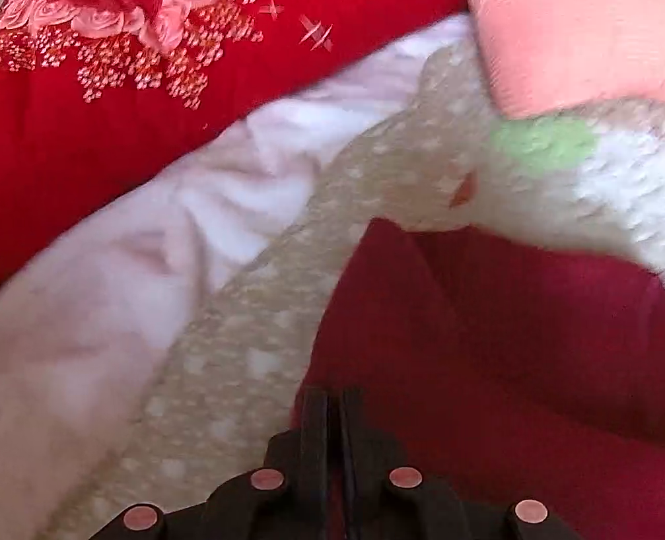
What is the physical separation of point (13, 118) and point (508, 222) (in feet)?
1.15

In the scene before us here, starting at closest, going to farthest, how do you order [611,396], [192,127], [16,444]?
[611,396] < [16,444] < [192,127]

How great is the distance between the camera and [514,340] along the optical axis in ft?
0.54

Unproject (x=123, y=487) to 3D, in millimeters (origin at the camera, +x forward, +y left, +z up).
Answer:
(159, 103, -106)

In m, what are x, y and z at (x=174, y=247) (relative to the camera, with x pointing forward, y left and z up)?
(0.244, 0.100, 0.015)

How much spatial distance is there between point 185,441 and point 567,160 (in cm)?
29.7

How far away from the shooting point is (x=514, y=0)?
0.877 feet

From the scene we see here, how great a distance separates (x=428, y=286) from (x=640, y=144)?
0.25 m

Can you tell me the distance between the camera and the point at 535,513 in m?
0.06

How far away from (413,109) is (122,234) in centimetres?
24.4

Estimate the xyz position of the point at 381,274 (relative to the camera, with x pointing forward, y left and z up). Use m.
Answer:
(0.170, -0.021, -0.002)

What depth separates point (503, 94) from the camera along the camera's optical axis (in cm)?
28.7

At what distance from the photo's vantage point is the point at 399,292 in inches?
6.52

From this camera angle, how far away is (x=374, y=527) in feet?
0.20

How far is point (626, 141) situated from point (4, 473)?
502 mm

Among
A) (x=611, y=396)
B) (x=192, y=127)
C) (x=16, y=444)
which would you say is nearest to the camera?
(x=611, y=396)

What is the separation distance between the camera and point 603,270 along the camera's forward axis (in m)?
0.17

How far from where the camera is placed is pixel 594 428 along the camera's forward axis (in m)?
0.14

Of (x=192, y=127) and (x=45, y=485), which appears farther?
(x=192, y=127)

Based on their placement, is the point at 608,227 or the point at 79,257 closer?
the point at 608,227

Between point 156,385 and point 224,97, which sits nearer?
point 156,385

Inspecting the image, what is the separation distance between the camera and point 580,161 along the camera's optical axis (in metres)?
0.25

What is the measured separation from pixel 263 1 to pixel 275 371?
317mm
